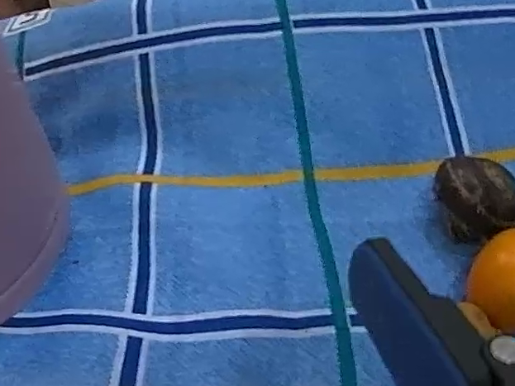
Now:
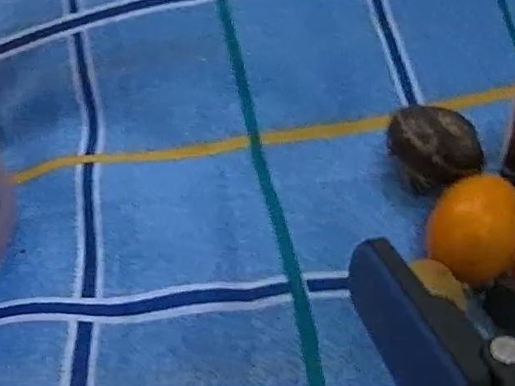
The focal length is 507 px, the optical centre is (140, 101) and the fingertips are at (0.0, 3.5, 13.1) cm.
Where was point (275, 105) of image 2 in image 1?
[331, 143]
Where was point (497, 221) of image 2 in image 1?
out of view
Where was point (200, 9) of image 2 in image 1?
[266, 43]
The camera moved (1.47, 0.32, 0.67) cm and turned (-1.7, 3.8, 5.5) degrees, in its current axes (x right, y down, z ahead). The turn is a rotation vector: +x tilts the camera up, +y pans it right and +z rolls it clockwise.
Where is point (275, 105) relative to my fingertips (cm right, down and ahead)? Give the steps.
In image 1: (331, 143)
Lens distortion: too large to triangulate
Depth by eye ≈ 23.0 cm
Right of the camera ≈ 6.3 cm
Down from the camera ≈ 0.2 cm
From the fingertips = (right, down, depth) - fingertips = (6.3, 0.2, 23.0) - (0.0, 3.5, 13.1) = (6.3, -3.3, 9.9) cm
Between the fingers? no
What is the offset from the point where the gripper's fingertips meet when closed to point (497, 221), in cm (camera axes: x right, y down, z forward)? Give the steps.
In image 1: out of view, so can't triangulate
Depth by eye ≈ 13.6 cm
Right of the camera ≈ 12.0 cm
Down from the camera ≈ 4.0 cm
From the fingertips = (right, down, depth) - fingertips = (12.0, 4.0, 13.6) - (0.0, 3.5, 13.1) = (12.0, 0.5, 0.5) cm
Between the fingers? no
